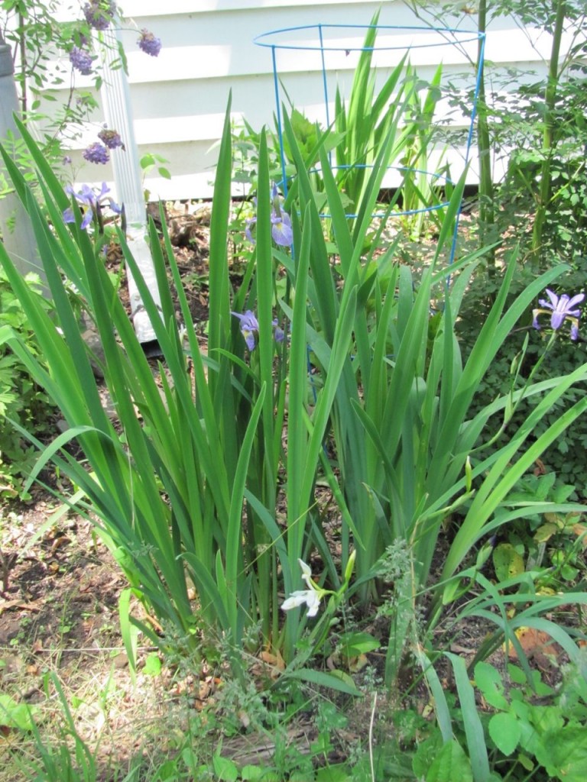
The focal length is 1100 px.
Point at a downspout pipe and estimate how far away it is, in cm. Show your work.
Location: (128, 187)
Endpoints: (107, 30), (152, 353)
Size in pixels = √((152 - 107)² + (353 - 30)²) = 326 px
Actual size ≈ 67.6 cm
Depth = focal length · actual size / size in pixels = 1100 · 67.6 / 326 = 228.1 cm
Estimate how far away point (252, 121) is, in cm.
255.7
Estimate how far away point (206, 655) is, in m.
1.24
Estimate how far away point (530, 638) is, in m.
1.33
